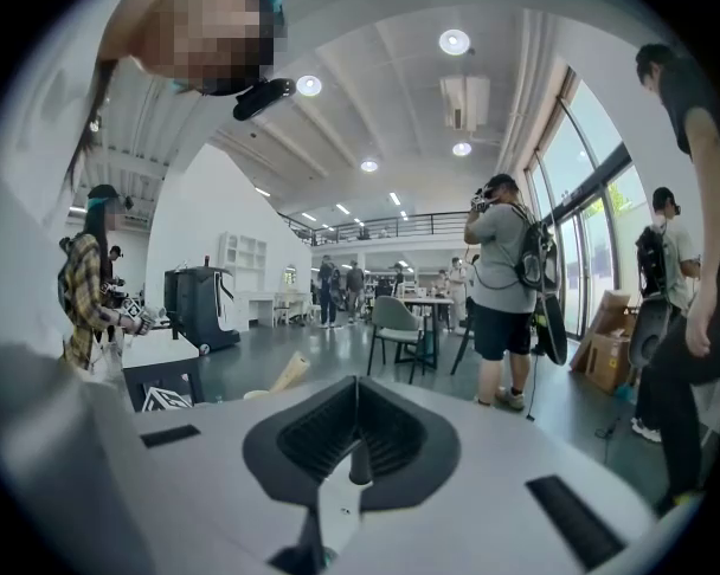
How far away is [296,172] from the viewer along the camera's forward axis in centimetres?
681.7

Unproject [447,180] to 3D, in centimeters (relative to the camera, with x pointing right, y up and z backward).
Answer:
(324.5, 401.8, -569.3)

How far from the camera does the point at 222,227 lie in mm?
2863

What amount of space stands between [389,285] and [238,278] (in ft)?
11.264

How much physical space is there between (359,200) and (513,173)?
6.103 meters

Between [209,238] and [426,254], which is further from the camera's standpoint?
[426,254]

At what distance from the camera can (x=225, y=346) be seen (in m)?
2.051

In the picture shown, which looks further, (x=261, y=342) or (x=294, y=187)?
(x=294, y=187)

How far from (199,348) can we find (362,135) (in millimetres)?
7509

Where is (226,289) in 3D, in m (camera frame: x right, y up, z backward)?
(-1.771, -0.024, -2.061)

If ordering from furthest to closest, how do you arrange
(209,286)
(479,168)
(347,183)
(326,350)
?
(347,183) → (479,168) → (326,350) → (209,286)

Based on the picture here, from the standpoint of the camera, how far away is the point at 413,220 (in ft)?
20.708

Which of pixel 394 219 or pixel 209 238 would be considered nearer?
pixel 209 238

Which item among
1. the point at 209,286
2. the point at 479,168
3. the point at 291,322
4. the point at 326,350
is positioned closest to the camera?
the point at 209,286

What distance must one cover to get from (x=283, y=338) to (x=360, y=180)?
693.1 cm

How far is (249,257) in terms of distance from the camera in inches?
134.74

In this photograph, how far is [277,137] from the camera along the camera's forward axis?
4759 mm

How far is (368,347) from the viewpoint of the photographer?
8.905ft

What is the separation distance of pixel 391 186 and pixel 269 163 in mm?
5023

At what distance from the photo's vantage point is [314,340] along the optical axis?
2.947 m

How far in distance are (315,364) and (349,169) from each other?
7.909 metres

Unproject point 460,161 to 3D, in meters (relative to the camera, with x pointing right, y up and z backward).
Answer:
(3.756, 4.763, -5.365)

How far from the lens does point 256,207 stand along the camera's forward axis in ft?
11.755
